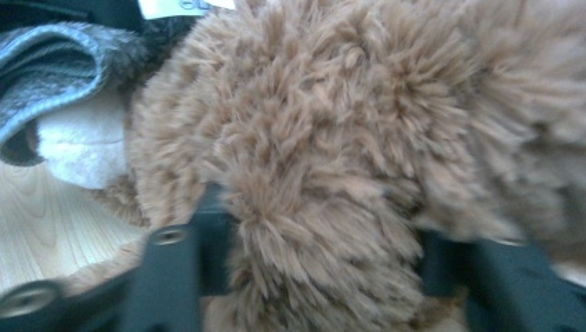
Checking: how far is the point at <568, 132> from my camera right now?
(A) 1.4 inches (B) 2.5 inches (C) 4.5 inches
B
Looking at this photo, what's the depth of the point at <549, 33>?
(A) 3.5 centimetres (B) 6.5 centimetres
B
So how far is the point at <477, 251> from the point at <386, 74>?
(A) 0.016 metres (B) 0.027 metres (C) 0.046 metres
C
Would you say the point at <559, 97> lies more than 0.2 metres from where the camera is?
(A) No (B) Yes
A
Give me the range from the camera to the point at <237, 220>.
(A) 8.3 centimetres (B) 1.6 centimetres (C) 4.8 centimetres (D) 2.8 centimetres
A
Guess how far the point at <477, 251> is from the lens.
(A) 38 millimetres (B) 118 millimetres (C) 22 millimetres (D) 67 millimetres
D
